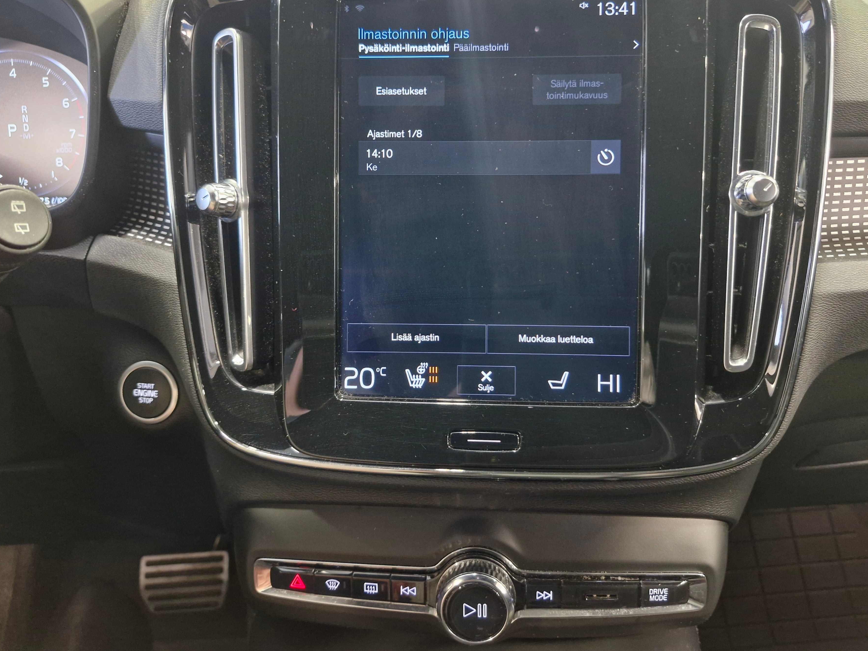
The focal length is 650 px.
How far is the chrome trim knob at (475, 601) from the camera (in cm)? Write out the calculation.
Edge pixels: (475, 558), (475, 644)
Physical size ≈ 4.1 cm
Size in the image = 644 - 558 = 86 px
Depth = focal length * physical size / size in the image = 650 * 4.1 / 86 = 31.0 cm
